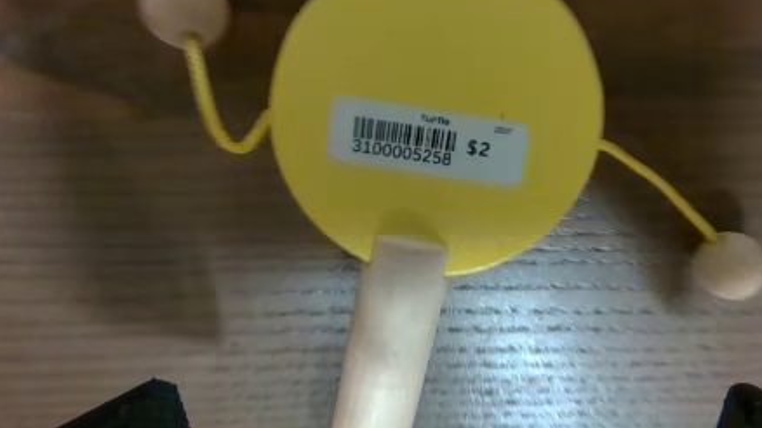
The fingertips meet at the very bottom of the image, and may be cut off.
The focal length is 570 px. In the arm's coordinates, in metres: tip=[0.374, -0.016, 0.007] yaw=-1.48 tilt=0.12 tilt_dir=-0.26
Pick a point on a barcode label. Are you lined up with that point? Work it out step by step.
Barcode label: at (390, 136)
Going straight down, the gripper lands at: (435, 355)
Error right in the image ≈ -0.007 m
Error up in the image ≈ 0.046 m
Image right, in the arm's axes = (cos(yaw), sin(yaw)) = (cos(-1.48), sin(-1.48)) = (0.091, -0.996)
Image up, in the arm's axes = (-sin(yaw), cos(yaw)) = (0.996, 0.091)
Move = error right × image right + error up × image up = -0.007 × (0.091, -0.996) + 0.046 × (0.996, 0.091) = (0.045, 0.011) m
Target = tip + move = (0.374, -0.016) + (0.045, 0.011) = (0.419, -0.005) m
Length of the move = √(0.045² + 0.011²) = 0.046 m
Lined up (within 0.02 m)? 0.046 ≥ 0.02, so no
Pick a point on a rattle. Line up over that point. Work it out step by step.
Rattle: at (432, 117)
Going straight down, the gripper lands at: (435, 355)
Error right in the image ≈ -0.001 m
Error up in the image ≈ 0.049 m
Image right, in the arm's axes = (cos(yaw), sin(yaw)) = (cos(-1.48), sin(-1.48)) = (0.091, -0.996)
Image up, in the arm's axes = (-sin(yaw), cos(yaw)) = (0.996, 0.091)
Move = error right × image right + error up × image up = -0.001 × (0.091, -0.996) + 0.049 × (0.996, 0.091) = (0.049, 0.005) m
Target = tip + move = (0.374, -0.016) + (0.049, 0.005) = (0.423, -0.011) m
Length of the move = √(0.049² + 0.005²) = 0.049 m
Lined up to begin with (within 0.02 m)? 0.049 ≥ 0.02, so no
